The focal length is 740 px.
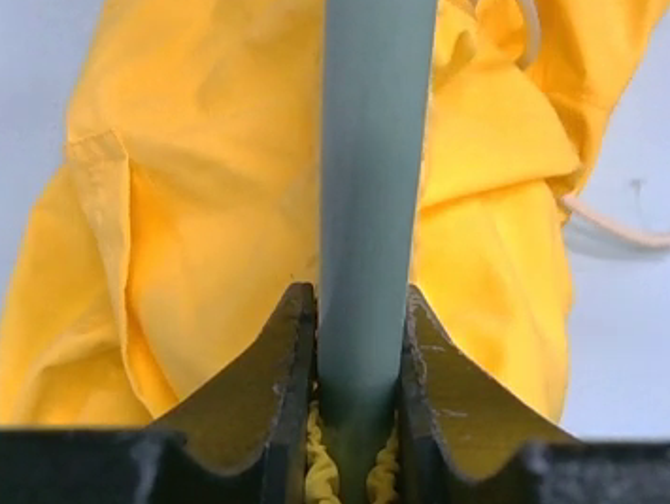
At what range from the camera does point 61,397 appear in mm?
273

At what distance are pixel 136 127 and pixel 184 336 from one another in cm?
7.0

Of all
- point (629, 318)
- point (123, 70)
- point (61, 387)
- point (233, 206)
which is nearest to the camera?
point (233, 206)

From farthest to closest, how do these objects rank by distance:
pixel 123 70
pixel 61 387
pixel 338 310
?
pixel 61 387
pixel 123 70
pixel 338 310

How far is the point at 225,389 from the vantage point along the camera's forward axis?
95 millimetres

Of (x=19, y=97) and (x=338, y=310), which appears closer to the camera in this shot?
(x=338, y=310)

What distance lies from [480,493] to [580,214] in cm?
27.5

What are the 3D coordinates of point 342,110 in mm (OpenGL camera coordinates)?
(1, 15, -78)

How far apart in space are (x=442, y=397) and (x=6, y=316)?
25.9 cm

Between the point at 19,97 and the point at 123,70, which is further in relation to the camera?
the point at 19,97

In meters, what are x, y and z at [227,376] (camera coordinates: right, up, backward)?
(-0.014, -0.016, -0.099)

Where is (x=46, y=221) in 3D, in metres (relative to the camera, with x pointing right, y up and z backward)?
(-0.119, 0.013, -0.309)

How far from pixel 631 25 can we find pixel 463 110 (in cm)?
10.5

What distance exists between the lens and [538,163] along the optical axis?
220 mm

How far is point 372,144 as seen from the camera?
7.9 centimetres

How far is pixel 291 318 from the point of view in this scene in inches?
4.91

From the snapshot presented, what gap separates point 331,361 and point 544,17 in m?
0.228

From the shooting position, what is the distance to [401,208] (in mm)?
84

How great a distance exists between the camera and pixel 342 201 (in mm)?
83

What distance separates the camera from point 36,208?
1.024 feet

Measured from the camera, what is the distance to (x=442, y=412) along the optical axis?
3.38 inches

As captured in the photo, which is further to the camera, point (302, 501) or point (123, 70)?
point (123, 70)

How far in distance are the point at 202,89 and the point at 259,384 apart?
152 mm
